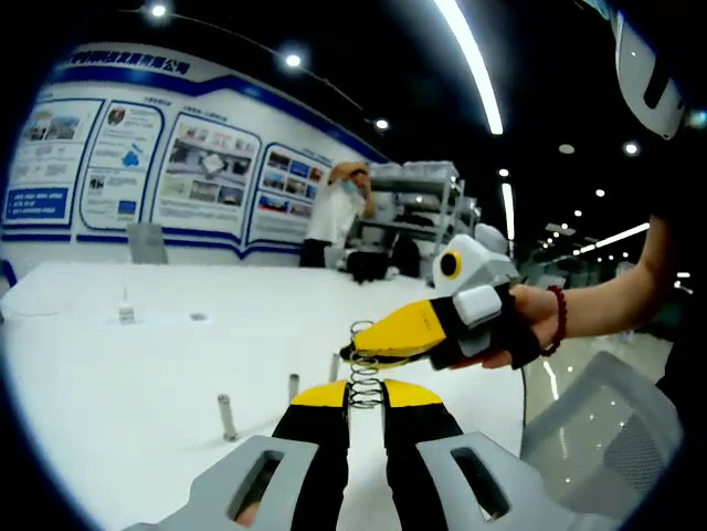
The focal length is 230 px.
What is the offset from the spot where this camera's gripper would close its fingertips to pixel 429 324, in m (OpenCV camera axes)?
(0.034, -0.029, 0.005)

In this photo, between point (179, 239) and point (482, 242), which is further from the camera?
point (179, 239)

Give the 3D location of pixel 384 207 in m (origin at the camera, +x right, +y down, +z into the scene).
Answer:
(0.317, -0.777, 2.788)

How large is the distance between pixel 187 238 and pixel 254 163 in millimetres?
985

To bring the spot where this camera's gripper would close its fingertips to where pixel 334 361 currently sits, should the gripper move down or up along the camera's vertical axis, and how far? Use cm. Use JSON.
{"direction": "down", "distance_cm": 6.5}

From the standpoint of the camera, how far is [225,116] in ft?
5.189

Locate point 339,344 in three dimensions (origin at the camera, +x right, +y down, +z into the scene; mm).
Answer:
(-40, 151, 464)

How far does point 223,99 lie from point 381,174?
205.6cm

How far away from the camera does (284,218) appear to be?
247.2 cm

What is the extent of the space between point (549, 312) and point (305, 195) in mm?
2738

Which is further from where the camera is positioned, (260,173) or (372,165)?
(372,165)

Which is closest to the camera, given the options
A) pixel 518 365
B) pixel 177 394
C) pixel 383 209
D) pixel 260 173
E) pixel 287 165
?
pixel 518 365

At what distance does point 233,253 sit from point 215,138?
1.155 metres

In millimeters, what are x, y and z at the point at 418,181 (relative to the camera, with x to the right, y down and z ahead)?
(679, -1021, 2500)

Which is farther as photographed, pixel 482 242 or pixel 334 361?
pixel 334 361

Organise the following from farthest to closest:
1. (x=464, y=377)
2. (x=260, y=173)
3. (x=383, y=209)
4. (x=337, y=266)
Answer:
(x=383, y=209) → (x=260, y=173) → (x=337, y=266) → (x=464, y=377)

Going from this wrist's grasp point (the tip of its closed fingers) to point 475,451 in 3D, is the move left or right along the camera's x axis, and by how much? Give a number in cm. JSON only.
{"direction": "right", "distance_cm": 3.1}

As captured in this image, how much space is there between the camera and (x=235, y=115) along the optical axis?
165.6 centimetres

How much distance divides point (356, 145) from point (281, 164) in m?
1.299

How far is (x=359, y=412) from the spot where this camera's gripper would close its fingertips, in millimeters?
195

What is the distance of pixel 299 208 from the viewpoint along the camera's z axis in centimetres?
259.3

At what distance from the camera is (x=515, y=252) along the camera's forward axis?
16.123ft

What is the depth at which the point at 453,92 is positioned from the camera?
2.004 m

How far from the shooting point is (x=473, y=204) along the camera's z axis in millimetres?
3287

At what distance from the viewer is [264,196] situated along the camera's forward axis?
220.3cm

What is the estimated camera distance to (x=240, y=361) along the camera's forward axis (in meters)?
0.319

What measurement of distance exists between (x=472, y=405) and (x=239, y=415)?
0.330 metres
